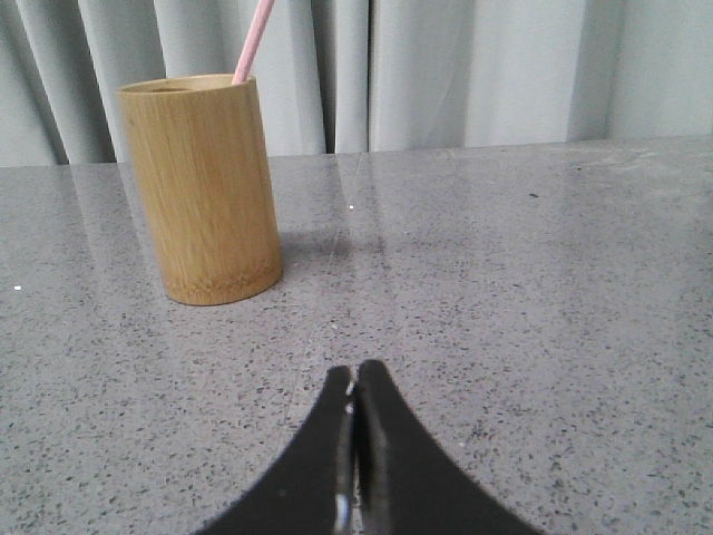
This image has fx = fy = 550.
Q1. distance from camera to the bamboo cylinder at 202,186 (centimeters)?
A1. Roughly 30.5 cm.

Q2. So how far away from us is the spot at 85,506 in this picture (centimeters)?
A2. Roughly 20.5 cm.

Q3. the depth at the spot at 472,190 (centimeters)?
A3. Roughly 51.4 cm.

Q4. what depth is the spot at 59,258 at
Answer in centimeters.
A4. Roughly 43.0 cm.

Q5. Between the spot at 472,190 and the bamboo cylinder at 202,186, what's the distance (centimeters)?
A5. Roughly 28.7 cm.

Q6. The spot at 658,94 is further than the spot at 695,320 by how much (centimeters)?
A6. Roughly 35.3 cm.

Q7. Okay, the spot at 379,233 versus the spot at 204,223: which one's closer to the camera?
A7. The spot at 204,223.

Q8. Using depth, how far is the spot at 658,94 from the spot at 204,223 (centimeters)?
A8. Roughly 57.4 cm.

